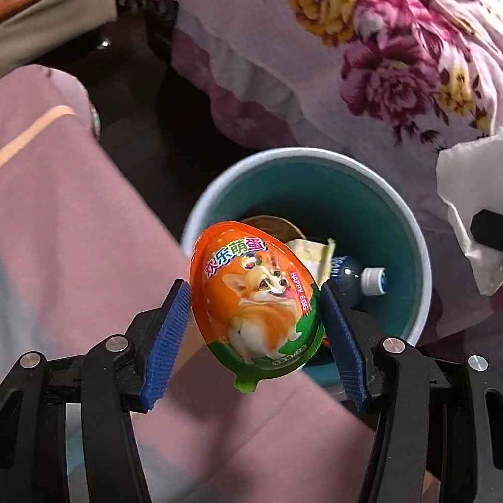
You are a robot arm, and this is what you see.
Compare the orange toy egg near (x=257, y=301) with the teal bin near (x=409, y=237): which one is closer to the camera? The orange toy egg is closer to the camera.
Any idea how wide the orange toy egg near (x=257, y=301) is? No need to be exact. That'd be about 5 centimeters.
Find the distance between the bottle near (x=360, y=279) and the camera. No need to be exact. Around 31 centimeters.
